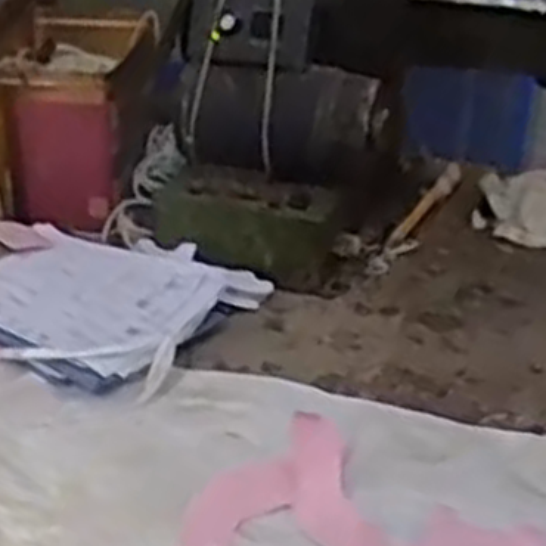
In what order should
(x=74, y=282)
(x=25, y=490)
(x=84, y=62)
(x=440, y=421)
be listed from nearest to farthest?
1. (x=25, y=490)
2. (x=440, y=421)
3. (x=74, y=282)
4. (x=84, y=62)

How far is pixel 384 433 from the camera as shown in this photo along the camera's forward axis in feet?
2.497

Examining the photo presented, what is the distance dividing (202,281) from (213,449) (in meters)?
0.179

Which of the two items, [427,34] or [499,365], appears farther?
[427,34]

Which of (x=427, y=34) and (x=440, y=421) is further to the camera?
(x=427, y=34)

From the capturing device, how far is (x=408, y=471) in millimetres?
720

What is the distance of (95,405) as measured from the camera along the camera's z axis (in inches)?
30.45

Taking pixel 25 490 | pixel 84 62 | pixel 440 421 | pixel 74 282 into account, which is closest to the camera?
pixel 25 490

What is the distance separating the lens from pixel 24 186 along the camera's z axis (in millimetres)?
1026

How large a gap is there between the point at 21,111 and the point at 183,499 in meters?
0.437

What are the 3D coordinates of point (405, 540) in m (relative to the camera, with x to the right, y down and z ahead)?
(0.077, 0.156, 0.662)

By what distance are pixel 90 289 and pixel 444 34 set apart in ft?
1.192

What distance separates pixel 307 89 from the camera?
93.6 centimetres

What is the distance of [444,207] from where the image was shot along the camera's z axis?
3.562 feet

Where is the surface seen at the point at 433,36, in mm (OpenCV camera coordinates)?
(131, -195, 981)

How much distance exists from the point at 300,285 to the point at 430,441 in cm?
22.4

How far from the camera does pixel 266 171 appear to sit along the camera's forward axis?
98.1 centimetres

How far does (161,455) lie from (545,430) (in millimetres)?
261

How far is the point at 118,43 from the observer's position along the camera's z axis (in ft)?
3.826

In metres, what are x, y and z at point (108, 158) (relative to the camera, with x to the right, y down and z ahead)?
(-0.148, -0.102, 1.016)

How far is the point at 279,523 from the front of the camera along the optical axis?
2.220 feet

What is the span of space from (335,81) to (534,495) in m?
0.389
